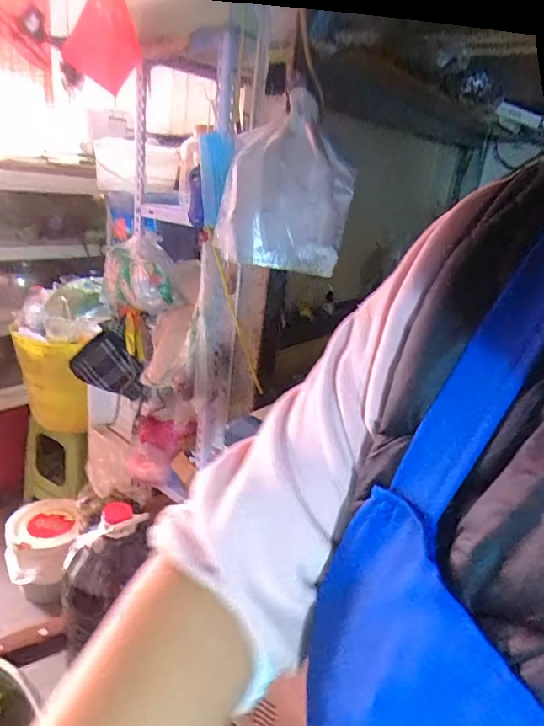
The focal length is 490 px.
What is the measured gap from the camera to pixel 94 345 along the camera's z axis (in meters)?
1.15

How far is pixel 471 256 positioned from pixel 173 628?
0.772 feet

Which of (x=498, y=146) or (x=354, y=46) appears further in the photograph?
(x=498, y=146)

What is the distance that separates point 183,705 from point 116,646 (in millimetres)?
45

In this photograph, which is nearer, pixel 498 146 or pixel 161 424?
pixel 161 424

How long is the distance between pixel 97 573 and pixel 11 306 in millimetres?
976

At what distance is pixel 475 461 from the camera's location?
186 millimetres

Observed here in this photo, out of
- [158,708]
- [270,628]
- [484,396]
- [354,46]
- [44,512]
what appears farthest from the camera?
[44,512]

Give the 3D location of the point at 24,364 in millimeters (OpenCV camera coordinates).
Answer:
(-726, 4, 1446)

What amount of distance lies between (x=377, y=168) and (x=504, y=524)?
1.15 meters

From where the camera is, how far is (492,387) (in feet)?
0.63

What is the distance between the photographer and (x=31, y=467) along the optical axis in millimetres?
1742

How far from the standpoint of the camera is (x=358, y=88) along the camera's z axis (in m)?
0.95

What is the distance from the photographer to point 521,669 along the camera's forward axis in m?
0.15

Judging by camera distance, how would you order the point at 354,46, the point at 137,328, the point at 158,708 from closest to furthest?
the point at 158,708
the point at 354,46
the point at 137,328

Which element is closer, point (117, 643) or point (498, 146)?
point (117, 643)

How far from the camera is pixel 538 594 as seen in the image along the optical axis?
153 mm

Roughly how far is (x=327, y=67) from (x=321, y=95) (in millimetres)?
45

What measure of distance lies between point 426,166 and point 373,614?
143.0 cm

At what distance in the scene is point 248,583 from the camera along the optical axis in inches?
9.97

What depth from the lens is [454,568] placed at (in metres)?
0.18

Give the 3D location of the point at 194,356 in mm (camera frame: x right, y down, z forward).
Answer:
(-164, -13, 1039)

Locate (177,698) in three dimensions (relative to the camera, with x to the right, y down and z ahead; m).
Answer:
(-0.047, 0.168, 0.246)
